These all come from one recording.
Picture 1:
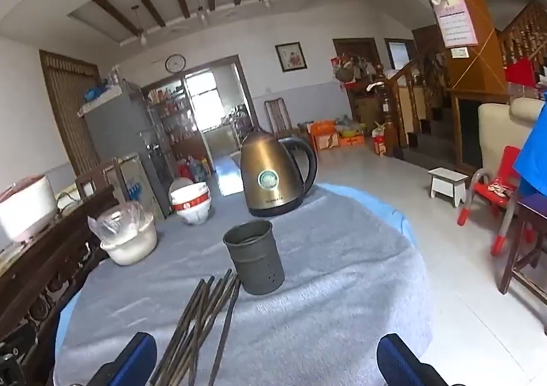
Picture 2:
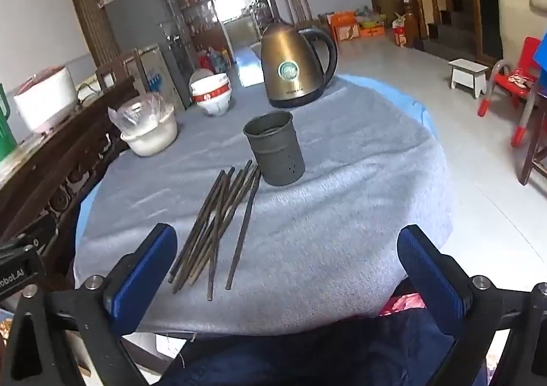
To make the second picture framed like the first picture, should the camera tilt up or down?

up

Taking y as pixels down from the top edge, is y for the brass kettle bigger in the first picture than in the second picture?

yes

